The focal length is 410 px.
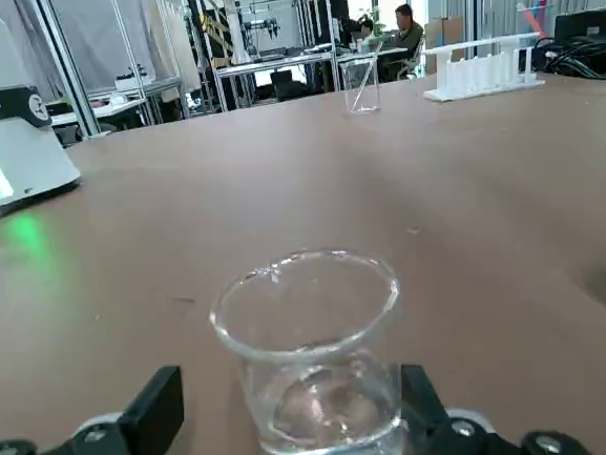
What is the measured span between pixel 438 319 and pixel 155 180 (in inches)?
19.71

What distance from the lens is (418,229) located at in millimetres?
316

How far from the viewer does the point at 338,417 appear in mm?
167

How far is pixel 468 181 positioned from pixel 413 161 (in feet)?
0.325

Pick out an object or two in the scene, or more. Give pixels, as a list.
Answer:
- beaker [310, 364]

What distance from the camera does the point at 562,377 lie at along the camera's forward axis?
16.8 centimetres

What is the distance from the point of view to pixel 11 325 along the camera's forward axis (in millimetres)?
287

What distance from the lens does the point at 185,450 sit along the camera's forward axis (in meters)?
0.169

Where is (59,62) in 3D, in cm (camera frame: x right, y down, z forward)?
(-67.5, -45.8, 114.2)

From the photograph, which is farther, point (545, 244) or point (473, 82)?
point (473, 82)

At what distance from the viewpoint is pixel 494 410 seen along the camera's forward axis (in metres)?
0.160

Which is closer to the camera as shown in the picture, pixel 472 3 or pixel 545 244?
pixel 545 244

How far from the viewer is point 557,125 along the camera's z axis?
20.38 inches

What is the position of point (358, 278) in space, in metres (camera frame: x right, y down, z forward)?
(0.037, 0.034, 0.268)

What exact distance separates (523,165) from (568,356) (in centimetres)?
28.1

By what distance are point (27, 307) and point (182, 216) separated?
6.45 inches

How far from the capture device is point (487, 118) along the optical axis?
0.621 m

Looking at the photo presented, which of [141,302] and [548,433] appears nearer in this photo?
[548,433]
